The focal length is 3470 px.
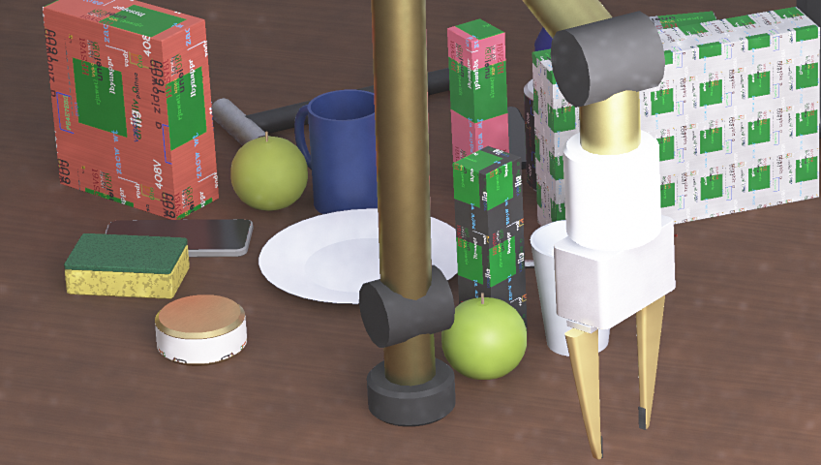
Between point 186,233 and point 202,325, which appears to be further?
point 186,233

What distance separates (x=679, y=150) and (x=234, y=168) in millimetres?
450

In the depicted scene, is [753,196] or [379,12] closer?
[379,12]

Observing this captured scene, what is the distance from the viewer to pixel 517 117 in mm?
3681

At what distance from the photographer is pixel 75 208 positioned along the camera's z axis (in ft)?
11.648

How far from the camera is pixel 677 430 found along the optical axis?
3085mm

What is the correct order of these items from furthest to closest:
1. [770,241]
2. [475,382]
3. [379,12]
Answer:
[770,241], [475,382], [379,12]

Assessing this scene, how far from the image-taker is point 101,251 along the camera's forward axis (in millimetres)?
3384

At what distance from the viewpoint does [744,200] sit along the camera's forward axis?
11.375 ft

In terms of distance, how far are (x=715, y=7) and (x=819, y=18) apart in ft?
1.023

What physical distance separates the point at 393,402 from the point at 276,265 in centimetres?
32.9

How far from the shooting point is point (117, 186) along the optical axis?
139.70 inches

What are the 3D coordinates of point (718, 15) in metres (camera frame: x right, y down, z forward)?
(0.349, -0.245, 3.924)

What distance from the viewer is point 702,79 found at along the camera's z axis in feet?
11.135

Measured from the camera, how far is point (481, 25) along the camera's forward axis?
135.36 inches

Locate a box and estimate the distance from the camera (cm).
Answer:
(490, 228), 317.5 cm

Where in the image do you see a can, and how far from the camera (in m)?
(200,330), 3.222 m

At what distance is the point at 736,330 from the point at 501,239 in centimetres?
24.3

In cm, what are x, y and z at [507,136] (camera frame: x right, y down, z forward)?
(9.7, -9.6, 347.1)
